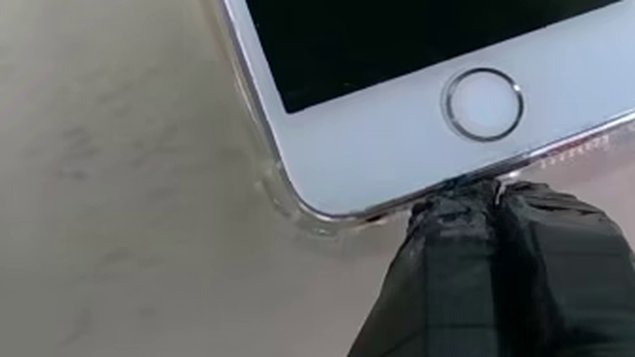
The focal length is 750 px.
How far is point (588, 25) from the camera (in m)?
0.110
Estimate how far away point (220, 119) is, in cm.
11.2
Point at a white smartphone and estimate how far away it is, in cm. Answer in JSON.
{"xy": [431, 10], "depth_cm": 10.7}
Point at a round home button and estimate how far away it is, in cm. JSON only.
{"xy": [482, 99], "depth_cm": 10.5}
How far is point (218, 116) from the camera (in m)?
0.112
